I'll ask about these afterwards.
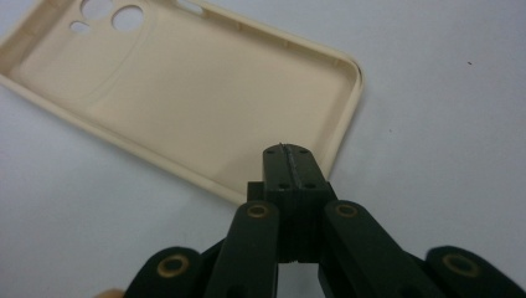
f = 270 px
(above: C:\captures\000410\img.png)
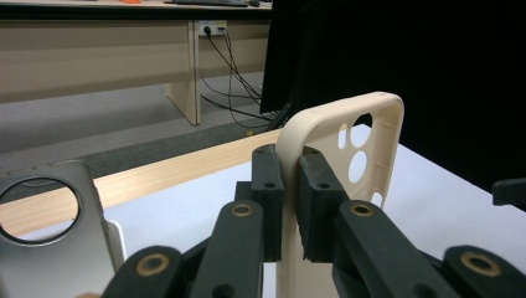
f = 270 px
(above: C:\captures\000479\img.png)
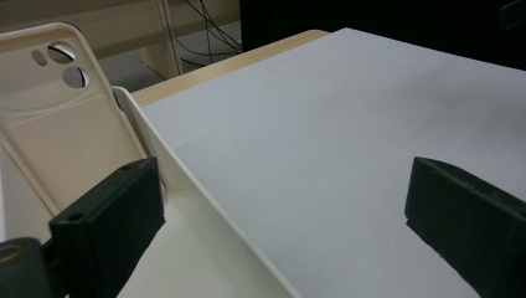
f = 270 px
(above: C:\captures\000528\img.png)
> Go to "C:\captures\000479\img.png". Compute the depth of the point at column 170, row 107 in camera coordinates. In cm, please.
210.9 cm
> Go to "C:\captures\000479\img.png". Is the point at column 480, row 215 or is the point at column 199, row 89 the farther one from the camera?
The point at column 199, row 89
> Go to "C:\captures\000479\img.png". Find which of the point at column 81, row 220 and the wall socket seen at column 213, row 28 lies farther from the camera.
The wall socket seen at column 213, row 28
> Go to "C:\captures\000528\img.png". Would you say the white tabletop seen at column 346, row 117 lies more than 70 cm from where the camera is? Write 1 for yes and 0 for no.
0
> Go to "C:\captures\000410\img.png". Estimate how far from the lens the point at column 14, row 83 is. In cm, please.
13.5 cm
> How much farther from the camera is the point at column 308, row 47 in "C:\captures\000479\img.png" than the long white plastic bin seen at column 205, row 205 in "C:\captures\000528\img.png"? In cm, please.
121.6 cm
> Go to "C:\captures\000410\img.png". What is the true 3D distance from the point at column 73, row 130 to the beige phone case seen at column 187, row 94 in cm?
5.7 cm
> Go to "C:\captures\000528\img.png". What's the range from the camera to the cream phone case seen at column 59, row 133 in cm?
21.7 cm
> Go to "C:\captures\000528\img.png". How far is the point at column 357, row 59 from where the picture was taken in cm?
50.9 cm
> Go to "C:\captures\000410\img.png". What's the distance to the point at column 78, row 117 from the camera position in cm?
13.0 cm
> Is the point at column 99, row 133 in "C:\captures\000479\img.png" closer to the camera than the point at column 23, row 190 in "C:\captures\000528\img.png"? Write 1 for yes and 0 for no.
0
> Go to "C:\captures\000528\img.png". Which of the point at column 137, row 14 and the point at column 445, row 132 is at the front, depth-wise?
The point at column 445, row 132
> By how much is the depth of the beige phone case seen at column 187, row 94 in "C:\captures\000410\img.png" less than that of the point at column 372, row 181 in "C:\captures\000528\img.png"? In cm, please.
14.4 cm
